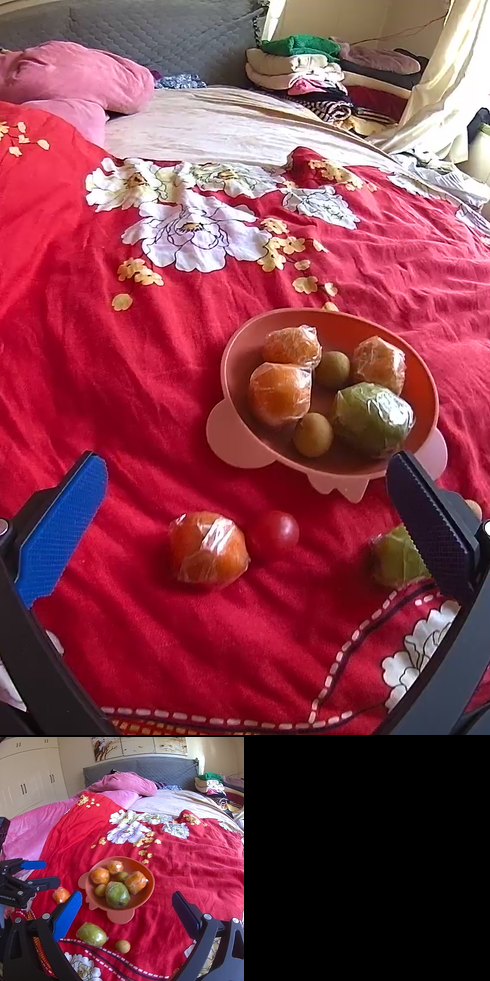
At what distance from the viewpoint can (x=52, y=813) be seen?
0.419 m

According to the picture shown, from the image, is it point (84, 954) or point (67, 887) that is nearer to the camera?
point (84, 954)

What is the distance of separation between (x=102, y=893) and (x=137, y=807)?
0.636m

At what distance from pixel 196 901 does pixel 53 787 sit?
117.68 inches

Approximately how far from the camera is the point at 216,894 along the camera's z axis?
17.5 cm

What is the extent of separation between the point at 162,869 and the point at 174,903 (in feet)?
0.545

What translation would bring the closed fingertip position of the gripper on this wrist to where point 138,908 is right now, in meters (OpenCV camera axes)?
(0.024, 0.051, 0.065)

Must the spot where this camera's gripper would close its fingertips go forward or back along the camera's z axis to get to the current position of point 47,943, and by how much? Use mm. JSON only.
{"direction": "back", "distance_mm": 88}

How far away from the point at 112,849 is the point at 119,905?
7.28 inches

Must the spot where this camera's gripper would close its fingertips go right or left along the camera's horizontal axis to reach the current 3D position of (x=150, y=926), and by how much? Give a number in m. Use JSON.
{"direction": "right", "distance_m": 0.040}

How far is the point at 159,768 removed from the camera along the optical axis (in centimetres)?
138.8

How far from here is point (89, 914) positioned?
0.202 meters

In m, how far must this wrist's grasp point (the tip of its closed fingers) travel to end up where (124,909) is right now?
0.076

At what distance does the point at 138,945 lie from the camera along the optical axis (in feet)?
0.471

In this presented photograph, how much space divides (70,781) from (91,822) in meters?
2.597

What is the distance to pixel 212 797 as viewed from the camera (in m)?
0.984

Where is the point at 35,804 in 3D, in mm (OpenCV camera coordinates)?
(-1785, -1108, 1665)

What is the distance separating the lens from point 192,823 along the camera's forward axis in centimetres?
36.8

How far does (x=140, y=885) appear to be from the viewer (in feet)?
0.695

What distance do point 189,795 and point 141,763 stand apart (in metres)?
1.120

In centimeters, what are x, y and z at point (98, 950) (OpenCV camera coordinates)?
(-4.1, 15.4, 14.7)

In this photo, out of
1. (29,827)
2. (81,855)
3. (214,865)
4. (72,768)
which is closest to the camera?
(214,865)

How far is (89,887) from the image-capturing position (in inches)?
9.69

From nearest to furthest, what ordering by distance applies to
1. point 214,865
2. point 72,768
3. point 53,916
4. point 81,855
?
point 53,916 → point 214,865 → point 81,855 → point 72,768

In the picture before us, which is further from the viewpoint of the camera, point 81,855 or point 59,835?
point 59,835

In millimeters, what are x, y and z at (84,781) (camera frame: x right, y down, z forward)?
(-834, -1697, 2006)

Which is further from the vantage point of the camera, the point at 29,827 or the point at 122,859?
the point at 29,827
